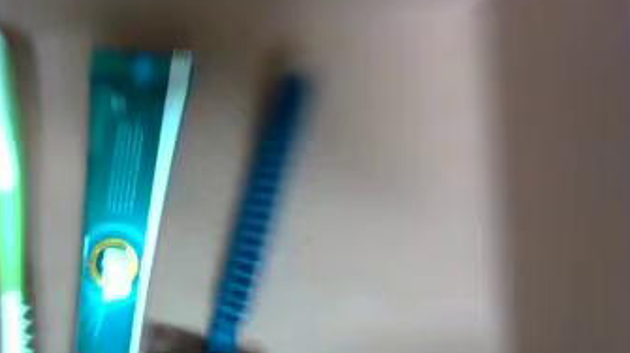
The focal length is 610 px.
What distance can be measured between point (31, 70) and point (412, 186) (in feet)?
0.444

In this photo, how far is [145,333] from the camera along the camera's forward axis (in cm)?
19.8

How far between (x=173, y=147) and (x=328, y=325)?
8.2 centimetres

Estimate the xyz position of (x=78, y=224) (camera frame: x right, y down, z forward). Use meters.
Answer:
(-0.078, 0.015, 0.191)

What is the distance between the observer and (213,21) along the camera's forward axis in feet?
0.668

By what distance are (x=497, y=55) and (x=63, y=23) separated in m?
0.143

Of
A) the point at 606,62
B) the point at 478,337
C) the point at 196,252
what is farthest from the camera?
the point at 478,337

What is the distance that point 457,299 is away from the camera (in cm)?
22.8

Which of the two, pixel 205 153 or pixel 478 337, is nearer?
pixel 205 153

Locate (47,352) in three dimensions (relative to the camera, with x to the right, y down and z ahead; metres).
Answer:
(-0.088, 0.058, 0.186)

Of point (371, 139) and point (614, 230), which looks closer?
point (614, 230)

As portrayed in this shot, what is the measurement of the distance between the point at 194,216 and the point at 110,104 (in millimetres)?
46

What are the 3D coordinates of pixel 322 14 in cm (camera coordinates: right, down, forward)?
(0.1, -5.2, 20.8)

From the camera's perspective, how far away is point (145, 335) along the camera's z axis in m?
0.198

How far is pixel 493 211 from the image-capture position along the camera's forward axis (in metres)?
0.228

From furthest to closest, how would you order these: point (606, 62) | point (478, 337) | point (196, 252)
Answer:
1. point (478, 337)
2. point (196, 252)
3. point (606, 62)

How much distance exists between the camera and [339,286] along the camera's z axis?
0.711 ft

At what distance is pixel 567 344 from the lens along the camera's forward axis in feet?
0.638

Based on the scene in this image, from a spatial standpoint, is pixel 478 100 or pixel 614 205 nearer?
pixel 614 205

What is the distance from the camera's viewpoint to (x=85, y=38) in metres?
0.194

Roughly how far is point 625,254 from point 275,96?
0.111m

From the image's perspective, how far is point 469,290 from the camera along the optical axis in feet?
0.751

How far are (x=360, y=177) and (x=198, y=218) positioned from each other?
0.058 meters
